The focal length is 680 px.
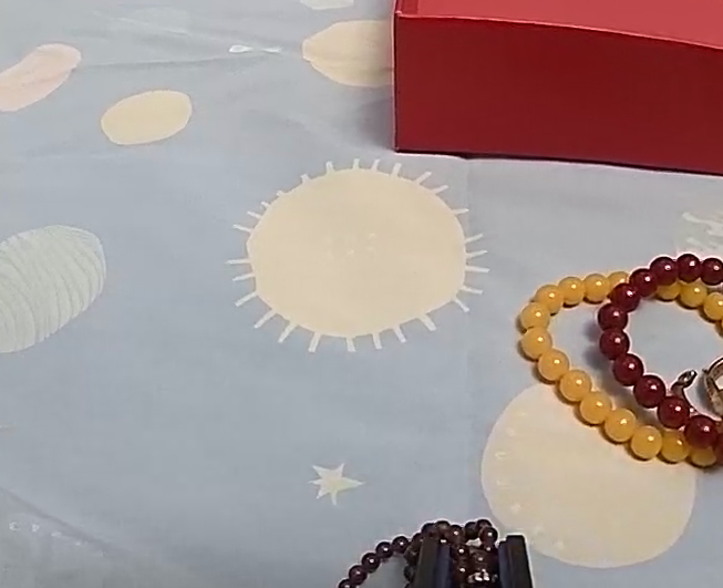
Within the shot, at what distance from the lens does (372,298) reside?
177mm

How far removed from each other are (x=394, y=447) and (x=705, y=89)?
138mm

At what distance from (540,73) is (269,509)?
5.40 inches

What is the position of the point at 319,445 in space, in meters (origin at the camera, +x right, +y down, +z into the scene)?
(-0.010, 0.034, 0.150)

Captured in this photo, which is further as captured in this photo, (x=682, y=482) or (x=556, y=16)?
(x=556, y=16)

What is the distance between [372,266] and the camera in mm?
184

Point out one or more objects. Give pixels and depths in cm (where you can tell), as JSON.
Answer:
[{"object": "red box", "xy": [693, 126], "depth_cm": 18.9}, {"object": "blue planet-print sheet", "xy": [84, 436], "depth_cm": 15.4}, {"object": "yellow bead bracelet", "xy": [582, 381]}]

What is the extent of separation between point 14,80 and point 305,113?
5.79 inches

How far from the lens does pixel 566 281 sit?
0.173 m

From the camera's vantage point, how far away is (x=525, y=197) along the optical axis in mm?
199

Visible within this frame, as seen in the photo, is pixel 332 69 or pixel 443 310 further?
pixel 332 69

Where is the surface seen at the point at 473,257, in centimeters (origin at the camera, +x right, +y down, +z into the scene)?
(3.0, -1.0, 18.5)

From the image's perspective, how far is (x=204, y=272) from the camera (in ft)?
0.610

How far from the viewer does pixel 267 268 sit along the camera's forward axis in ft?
0.607

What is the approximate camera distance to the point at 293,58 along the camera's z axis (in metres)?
0.257

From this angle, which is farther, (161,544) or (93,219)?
(93,219)

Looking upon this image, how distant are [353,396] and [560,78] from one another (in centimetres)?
10.7

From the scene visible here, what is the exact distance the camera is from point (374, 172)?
0.686 ft
